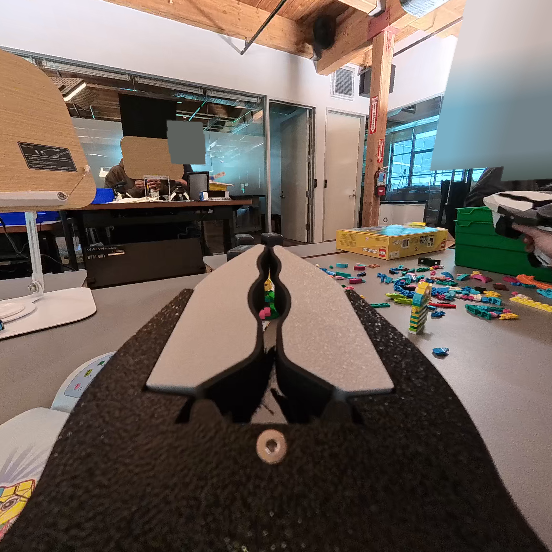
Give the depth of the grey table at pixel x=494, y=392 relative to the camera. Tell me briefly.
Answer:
It's 219 mm away.
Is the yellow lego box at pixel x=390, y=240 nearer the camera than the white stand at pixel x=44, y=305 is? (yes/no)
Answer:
No
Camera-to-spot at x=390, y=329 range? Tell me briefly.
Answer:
Roughly 81 mm.
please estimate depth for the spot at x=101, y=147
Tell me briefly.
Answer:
Maybe 3215 mm.
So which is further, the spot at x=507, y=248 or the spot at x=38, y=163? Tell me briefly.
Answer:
The farther one is the spot at x=507, y=248.
